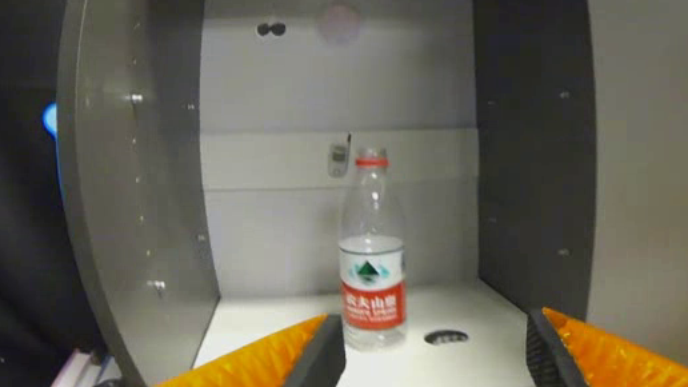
What's the distance from my viewpoint to the surface at [254, 11]?
A: 38 inches
B: 10 inches
C: 19 inches
C
distance camera the surface at [299, 288]
A: 11 inches
B: 22 inches
C: 5 inches
D: 46 inches
B
Which has the larger distance to the camera, the surface at [270, 152] or the surface at [83, 210]?
A: the surface at [83, 210]
B: the surface at [270, 152]
B
distance from camera to the surface at [418, 52]?
A: 36 inches
B: 20 inches
B
